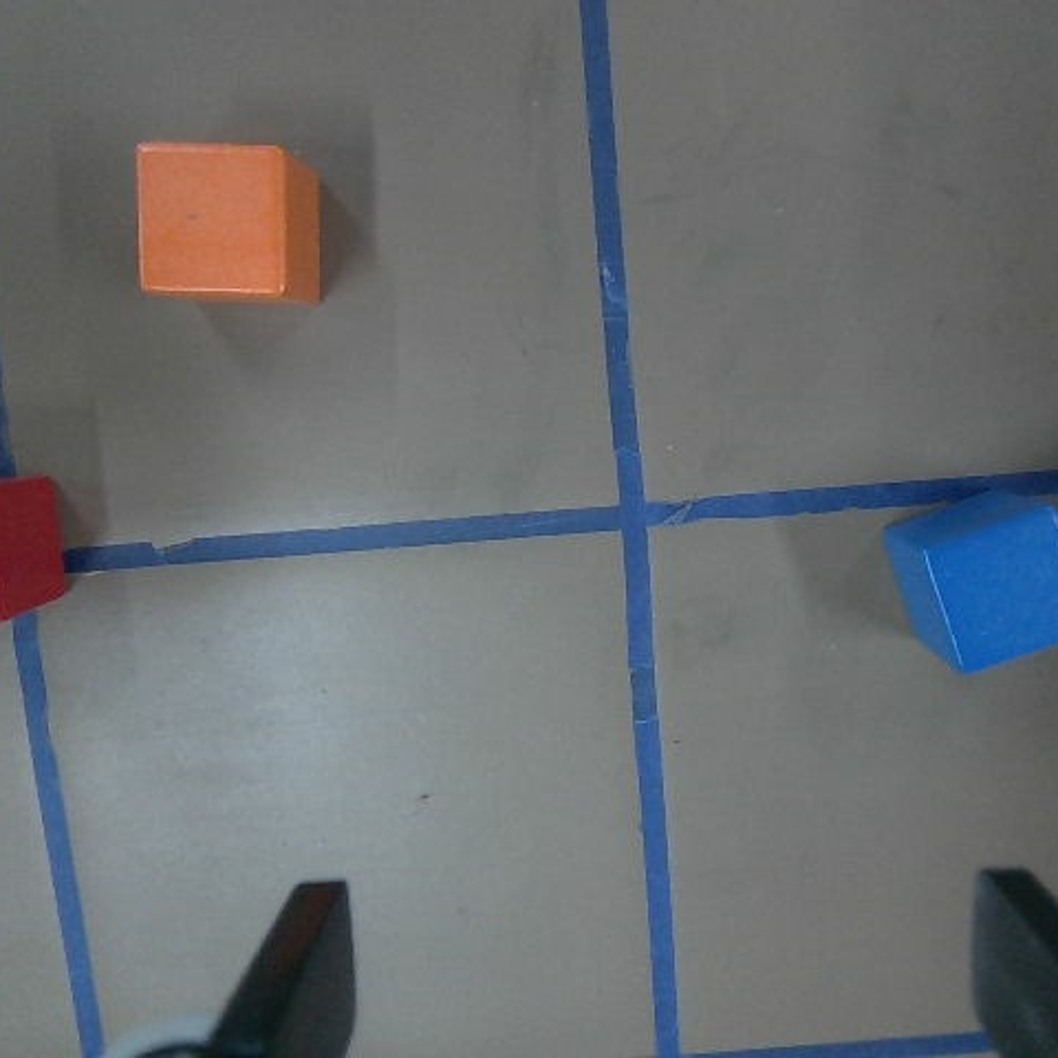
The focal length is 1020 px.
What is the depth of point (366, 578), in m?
0.406
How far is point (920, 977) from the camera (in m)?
0.433
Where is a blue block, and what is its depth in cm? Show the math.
Position in the image: (984, 567)
Opposite edges: (962, 503), (1014, 658)
Span in pixels = √((1014 - 962)² + (658 - 503)²) = 163 px
True span ≈ 6.0 cm
Depth = focal length × true span / span in pixels = 1020 × 6.0 / 163 = 37.5 cm
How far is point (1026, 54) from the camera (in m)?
0.379
